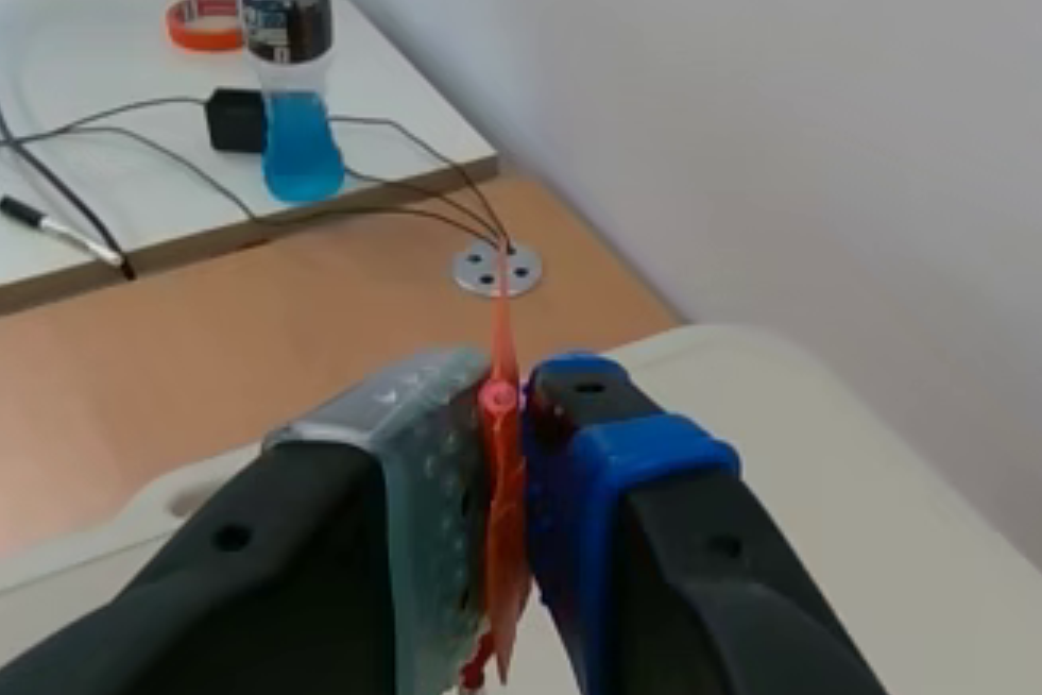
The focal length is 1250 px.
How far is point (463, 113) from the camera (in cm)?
125.3
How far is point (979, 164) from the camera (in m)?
0.693
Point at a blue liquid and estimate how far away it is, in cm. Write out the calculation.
Pixel: (304, 164)
Edges: (304, 94), (304, 202)
Span in the image = 202 - 94 = 108 px
True span ~ 9.3 cm
Distance from the camera = focal length * true span / span in the image = 1250 * 9.3 / 108 = 107.6 cm
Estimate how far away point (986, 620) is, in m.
0.533
